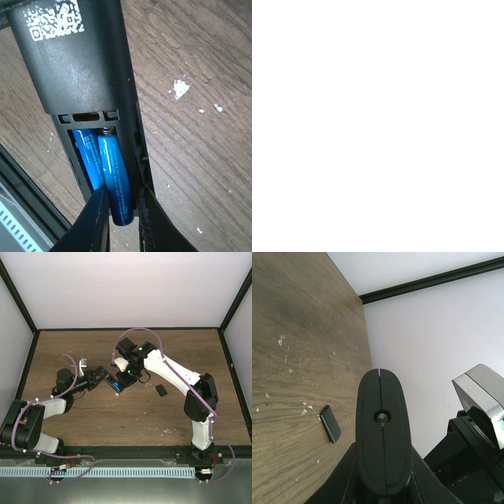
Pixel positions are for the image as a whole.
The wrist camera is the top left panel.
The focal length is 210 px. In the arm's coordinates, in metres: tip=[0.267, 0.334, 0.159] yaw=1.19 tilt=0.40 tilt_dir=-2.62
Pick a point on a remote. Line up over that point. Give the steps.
Remote: at (80, 58)
Where the gripper would land: (132, 200)
Error right in the picture ≈ -0.009 m
Error up in the picture ≈ 0.061 m
Picture right, in the arm's axes = (cos(yaw), sin(yaw)) = (cos(1.19), sin(1.19)) = (0.372, 0.928)
Picture up, in the arm's axes = (-sin(yaw), cos(yaw)) = (-0.928, 0.372)
Move = error right * picture right + error up * picture up = -0.009 * (0.372, 0.928) + 0.061 * (-0.928, 0.372) = (-0.060, 0.014) m
Goal = tip + move = (0.267, 0.334) + (-0.060, 0.014) = (0.207, 0.348) m
Distance to move = sqrt((-0.060)^2 + 0.014^2) = 0.062 m
Lined up before moving (within 0.02 m)? 0.062 >= 0.02, so no
